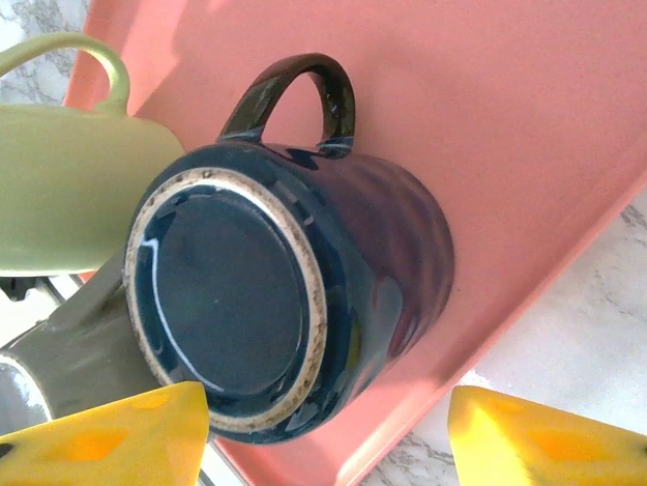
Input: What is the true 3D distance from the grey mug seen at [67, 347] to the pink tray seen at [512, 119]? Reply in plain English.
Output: As the crow flies, the grey mug seen at [67, 347] to the pink tray seen at [512, 119] is 17.0 cm.
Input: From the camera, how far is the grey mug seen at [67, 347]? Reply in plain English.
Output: The camera depth at the grey mug seen at [67, 347] is 13.3 cm.
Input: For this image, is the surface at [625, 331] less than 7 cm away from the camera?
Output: Nope.
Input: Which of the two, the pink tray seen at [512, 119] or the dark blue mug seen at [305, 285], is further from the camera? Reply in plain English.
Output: In this photo, of the pink tray seen at [512, 119] and the dark blue mug seen at [305, 285], the more distant one is the pink tray.
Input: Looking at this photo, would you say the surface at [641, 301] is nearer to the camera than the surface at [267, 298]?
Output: Nope.
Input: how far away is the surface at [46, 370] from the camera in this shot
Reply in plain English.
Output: In this image, the depth of the surface at [46, 370] is roughly 12.6 cm.
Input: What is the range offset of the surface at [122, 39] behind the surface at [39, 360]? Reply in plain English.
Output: The front-to-back separation from the surface at [39, 360] back to the surface at [122, 39] is 10.7 cm.
